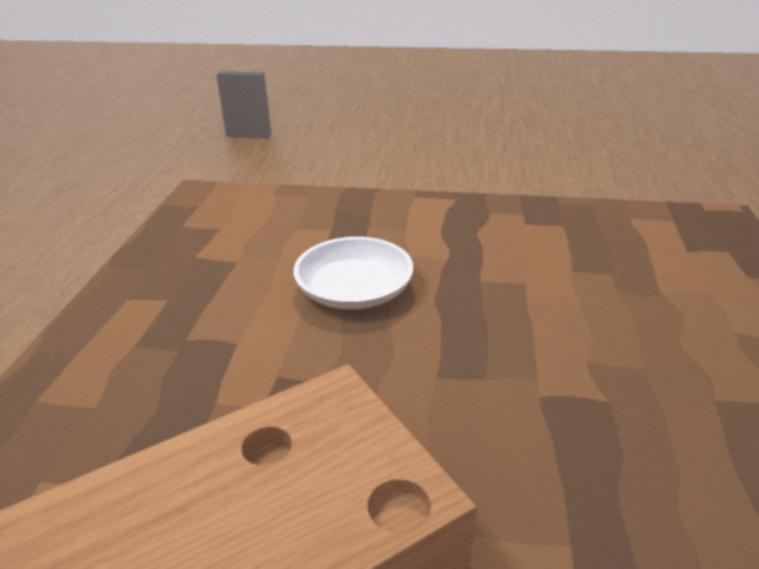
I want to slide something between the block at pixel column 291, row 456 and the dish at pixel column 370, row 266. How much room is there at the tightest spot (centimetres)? 10.5
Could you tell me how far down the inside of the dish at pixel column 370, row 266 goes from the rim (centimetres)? 1.5
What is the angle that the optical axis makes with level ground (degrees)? 34
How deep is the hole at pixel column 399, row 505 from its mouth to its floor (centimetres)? 0.9
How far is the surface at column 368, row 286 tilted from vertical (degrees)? 90
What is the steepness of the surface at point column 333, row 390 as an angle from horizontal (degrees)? 0
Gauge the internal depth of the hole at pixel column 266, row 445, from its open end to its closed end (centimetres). 1.4
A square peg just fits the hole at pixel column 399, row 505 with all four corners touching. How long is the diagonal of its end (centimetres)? 3.1
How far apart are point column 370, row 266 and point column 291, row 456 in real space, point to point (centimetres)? 25.9
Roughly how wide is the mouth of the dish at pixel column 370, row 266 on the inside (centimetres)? 9.4
